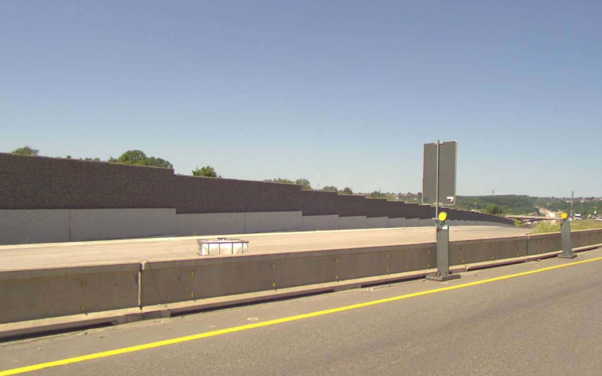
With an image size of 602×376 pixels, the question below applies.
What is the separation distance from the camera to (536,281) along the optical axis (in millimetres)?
9571

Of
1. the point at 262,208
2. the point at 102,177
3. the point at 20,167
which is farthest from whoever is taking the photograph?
the point at 262,208

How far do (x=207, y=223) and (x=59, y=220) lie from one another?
13307mm

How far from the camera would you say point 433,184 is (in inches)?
605

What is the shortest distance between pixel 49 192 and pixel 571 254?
88.7 feet

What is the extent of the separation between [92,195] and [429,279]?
25766 mm

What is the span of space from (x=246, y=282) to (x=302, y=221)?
1794 inches

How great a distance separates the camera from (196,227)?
37.7m

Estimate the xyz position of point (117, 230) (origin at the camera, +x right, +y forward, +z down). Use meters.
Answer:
(-12.62, 30.97, 2.82)

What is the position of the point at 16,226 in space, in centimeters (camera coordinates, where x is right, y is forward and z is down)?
(-1598, 2520, 211)

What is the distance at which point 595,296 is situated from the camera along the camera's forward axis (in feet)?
26.1

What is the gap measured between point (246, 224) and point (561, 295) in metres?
37.0

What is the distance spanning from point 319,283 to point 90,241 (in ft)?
66.0

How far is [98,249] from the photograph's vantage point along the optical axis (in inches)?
795

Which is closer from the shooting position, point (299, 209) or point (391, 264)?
point (391, 264)

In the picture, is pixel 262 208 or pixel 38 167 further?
pixel 262 208

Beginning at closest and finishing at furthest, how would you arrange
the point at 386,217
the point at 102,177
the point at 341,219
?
1. the point at 102,177
2. the point at 341,219
3. the point at 386,217

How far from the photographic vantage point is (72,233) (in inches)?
1108

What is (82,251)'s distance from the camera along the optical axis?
19.2 m

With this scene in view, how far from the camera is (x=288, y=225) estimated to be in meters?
50.2

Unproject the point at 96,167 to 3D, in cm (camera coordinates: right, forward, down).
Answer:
(-1350, 2986, -127)

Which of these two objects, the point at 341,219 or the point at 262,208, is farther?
the point at 341,219

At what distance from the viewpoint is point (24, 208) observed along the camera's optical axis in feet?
84.4
